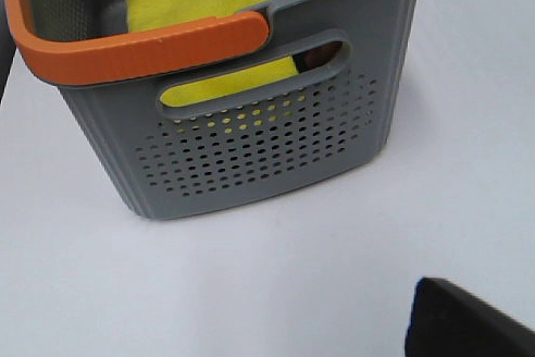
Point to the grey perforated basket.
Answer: [253, 152]
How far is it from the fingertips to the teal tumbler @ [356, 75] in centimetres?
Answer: I can't spot any teal tumbler.
